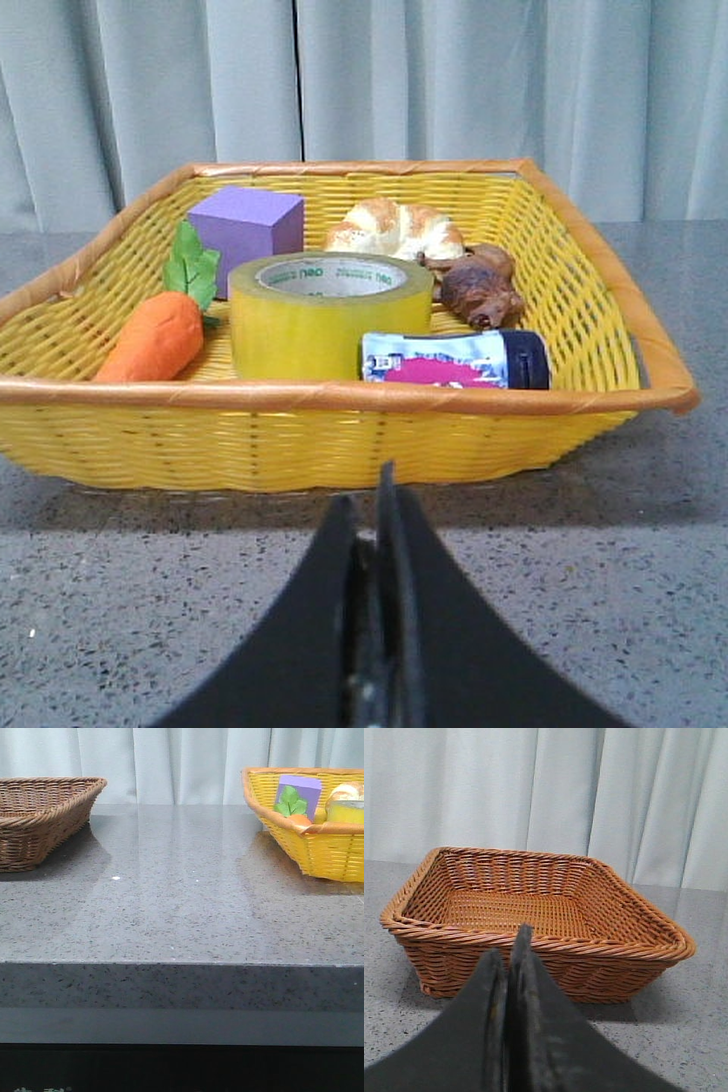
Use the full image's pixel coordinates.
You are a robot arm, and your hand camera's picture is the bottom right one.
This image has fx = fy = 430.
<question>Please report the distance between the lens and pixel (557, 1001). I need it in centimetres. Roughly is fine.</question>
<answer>Somewhere near 9 cm.</answer>
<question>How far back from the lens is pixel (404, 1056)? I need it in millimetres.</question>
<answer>Depth: 66 mm.</answer>
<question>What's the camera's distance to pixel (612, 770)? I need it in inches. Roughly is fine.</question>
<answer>Close to 29 in.</answer>
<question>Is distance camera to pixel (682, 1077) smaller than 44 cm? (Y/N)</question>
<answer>Y</answer>
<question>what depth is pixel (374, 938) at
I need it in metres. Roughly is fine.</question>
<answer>Depth: 0.44 m.</answer>
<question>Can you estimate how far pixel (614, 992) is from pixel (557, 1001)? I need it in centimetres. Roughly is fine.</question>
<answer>~27 cm</answer>
